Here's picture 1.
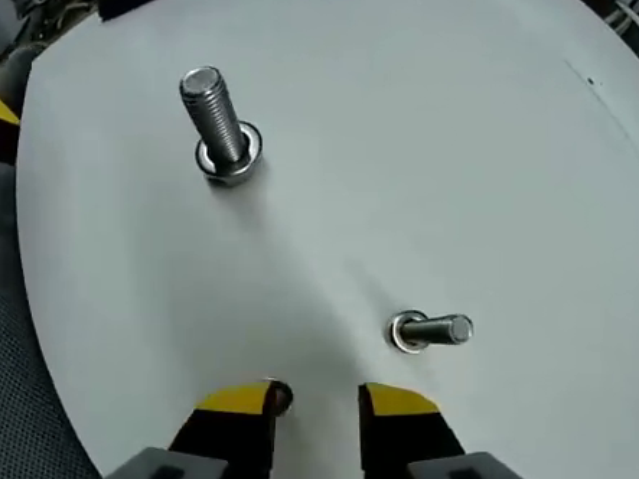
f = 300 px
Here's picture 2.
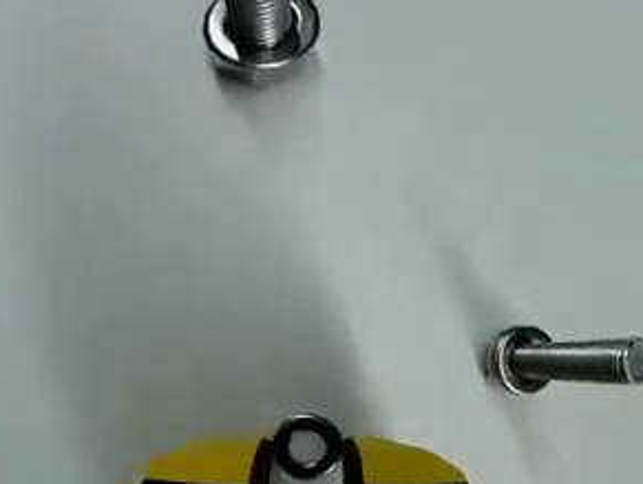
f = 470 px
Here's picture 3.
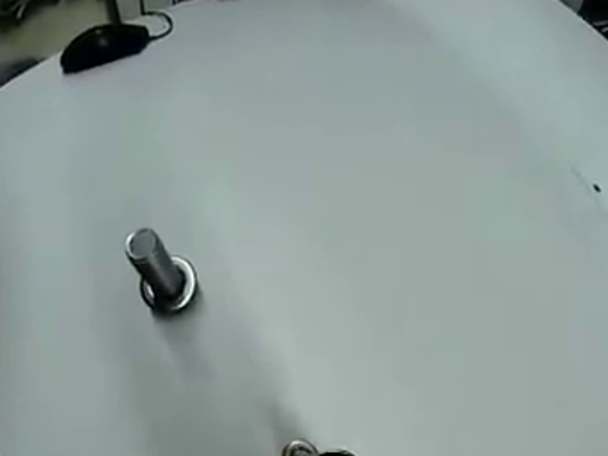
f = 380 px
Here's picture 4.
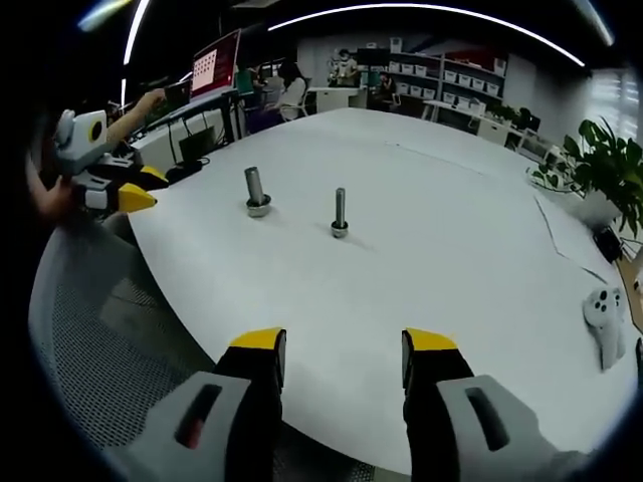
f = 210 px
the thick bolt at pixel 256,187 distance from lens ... 26cm
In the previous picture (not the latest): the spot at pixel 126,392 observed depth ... 20cm
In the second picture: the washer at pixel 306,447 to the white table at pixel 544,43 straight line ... 17cm
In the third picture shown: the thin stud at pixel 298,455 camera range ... 18cm
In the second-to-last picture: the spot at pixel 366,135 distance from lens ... 32cm
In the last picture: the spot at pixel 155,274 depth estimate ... 20cm
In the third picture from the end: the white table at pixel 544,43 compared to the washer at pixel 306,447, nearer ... the washer
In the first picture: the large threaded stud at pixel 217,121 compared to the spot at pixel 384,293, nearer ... the large threaded stud at pixel 217,121
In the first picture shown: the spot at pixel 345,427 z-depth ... 13cm
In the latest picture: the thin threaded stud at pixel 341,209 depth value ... 23cm
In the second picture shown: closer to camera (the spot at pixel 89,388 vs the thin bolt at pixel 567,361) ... the thin bolt at pixel 567,361
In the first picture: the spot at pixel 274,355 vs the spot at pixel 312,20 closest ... the spot at pixel 274,355
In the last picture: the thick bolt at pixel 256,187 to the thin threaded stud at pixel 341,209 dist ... 12cm
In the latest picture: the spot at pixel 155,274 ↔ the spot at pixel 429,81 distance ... 574cm
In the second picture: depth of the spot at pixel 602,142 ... 15cm
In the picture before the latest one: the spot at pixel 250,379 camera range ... 21cm
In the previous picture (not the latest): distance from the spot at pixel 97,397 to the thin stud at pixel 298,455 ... 13cm
